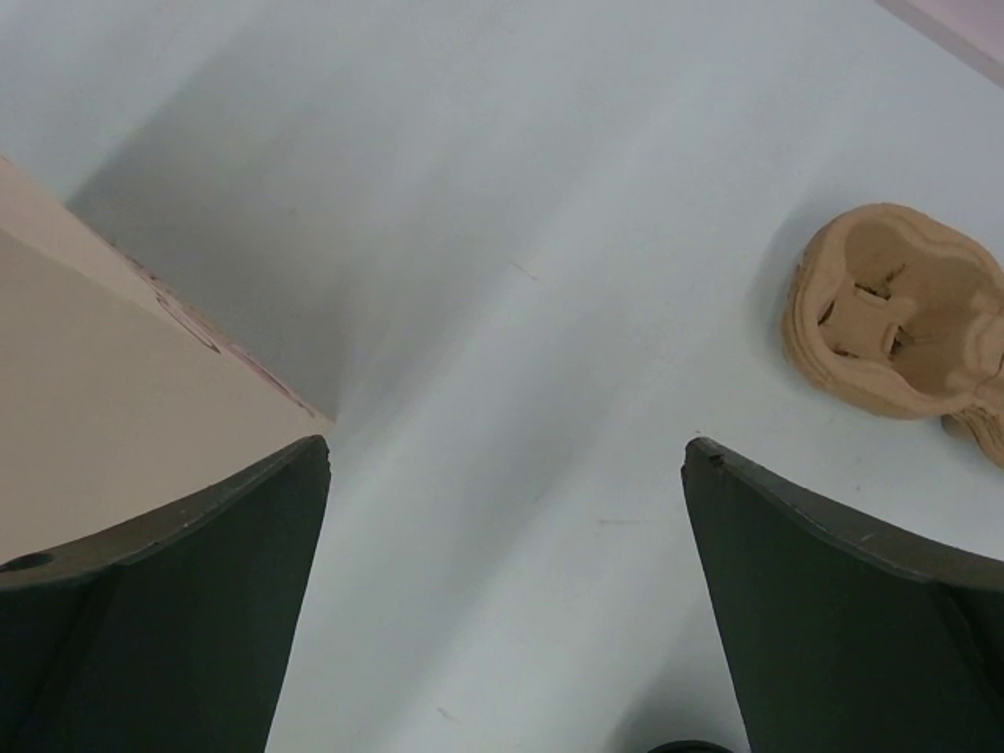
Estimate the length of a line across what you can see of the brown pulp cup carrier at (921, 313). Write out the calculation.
Actual size ≈ 10.7 cm
Endpoints: (880, 414), (956, 231)
Size in the image = √((956 − 880)² + (414 − 231)²) = 198 px
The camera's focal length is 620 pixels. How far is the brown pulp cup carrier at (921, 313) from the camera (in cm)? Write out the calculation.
Depth = focal length × actual size ÷ size in the image = 620 × 10.7 ÷ 198 = 33.5 cm
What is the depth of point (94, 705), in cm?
6.9
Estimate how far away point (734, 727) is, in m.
0.33
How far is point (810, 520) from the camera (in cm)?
9.2
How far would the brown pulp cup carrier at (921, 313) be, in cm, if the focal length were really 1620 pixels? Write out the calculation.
Depth = focal length × actual size ÷ size in the image = 1620 × 10.7 ÷ 198 = 87.5 cm
